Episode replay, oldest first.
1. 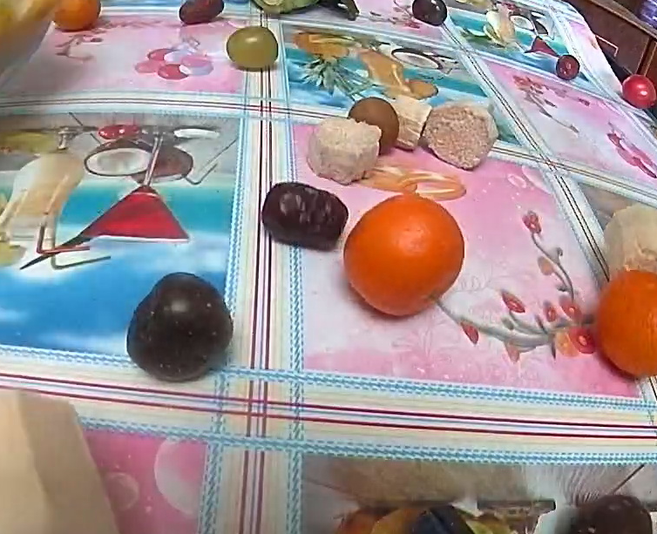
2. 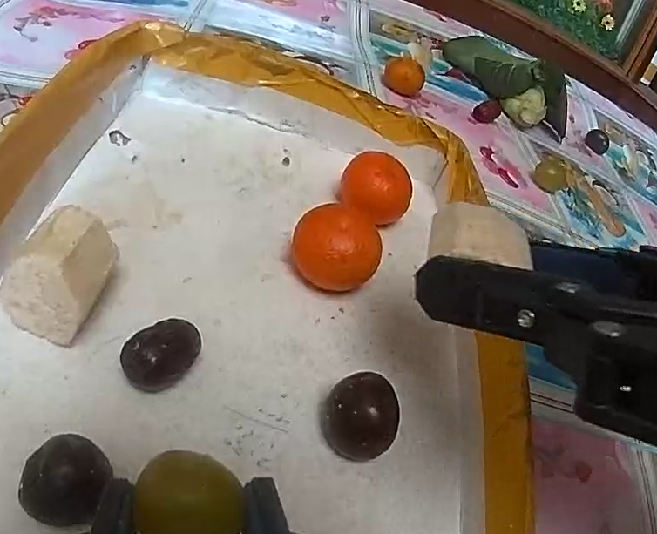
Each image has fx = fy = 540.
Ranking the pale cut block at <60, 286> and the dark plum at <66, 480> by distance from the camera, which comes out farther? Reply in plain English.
the pale cut block

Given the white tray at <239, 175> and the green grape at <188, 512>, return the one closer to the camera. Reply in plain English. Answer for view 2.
It looks like the green grape is nearer.

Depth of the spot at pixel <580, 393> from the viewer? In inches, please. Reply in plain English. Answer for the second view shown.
Maybe 3.9 inches.

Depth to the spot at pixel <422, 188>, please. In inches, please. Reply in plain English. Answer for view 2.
Its depth is about 11.8 inches.

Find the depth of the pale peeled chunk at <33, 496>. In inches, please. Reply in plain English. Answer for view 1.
Close to 2.8 inches.

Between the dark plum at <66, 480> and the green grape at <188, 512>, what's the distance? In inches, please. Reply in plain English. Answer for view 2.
It comes to 1.4 inches.

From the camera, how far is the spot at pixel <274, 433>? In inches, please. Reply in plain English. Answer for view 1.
It's about 4.8 inches away.

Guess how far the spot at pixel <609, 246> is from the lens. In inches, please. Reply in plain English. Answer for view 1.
7.1 inches.

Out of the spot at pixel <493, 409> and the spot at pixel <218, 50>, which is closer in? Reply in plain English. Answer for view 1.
The spot at pixel <493, 409> is nearer the lens.

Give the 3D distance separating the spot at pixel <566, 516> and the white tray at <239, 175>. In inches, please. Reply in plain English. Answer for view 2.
8.3 inches or so.

